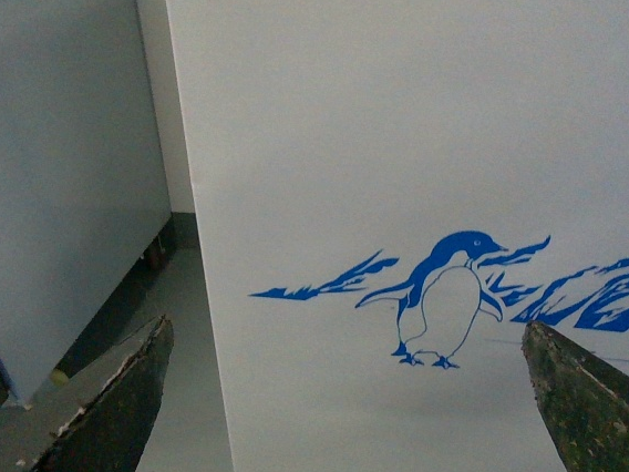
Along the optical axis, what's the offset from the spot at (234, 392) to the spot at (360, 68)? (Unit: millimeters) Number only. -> -165
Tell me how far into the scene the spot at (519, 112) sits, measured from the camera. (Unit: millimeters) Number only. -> 245
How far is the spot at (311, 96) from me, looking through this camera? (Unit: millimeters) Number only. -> 254
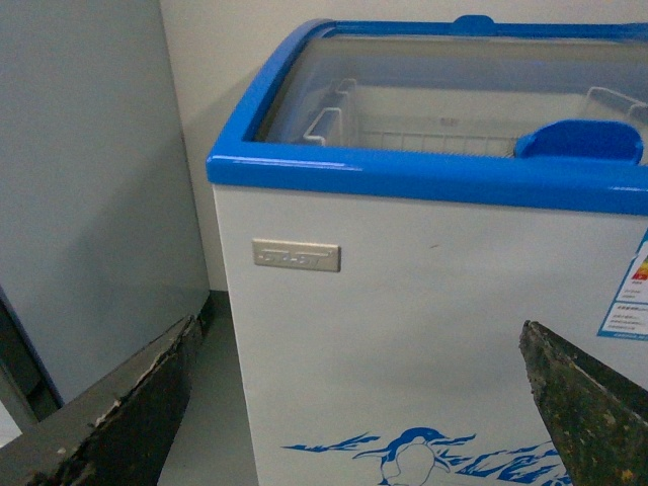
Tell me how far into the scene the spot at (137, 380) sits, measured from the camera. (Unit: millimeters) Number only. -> 74
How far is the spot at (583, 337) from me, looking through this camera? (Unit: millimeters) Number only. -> 314
